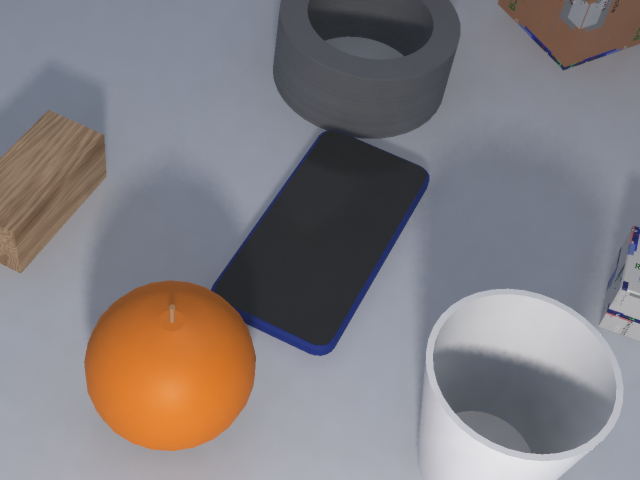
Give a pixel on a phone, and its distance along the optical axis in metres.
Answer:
(322, 242), 0.570 metres

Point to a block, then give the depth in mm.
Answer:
(45, 184), 541 mm

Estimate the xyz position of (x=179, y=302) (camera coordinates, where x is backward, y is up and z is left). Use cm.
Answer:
(-46.1, -2.7, 6.1)

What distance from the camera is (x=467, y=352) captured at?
0.487m

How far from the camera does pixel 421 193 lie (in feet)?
1.979

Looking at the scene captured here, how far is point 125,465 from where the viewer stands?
485mm

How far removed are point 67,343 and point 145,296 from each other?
0.261 feet

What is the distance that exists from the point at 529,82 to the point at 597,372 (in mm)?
277

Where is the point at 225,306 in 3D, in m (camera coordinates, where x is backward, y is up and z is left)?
(-0.473, -0.030, 0.042)

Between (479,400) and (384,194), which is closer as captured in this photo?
(479,400)

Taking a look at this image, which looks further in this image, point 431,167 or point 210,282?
point 431,167

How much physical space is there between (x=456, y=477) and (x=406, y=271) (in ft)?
0.480

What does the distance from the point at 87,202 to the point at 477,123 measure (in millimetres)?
242

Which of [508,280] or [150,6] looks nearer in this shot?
[508,280]

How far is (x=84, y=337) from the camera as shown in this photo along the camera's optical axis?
525 mm

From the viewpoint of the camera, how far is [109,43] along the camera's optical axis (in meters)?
0.661

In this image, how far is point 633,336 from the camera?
563 mm

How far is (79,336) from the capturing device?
52.5 centimetres

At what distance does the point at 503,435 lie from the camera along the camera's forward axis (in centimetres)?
51.4
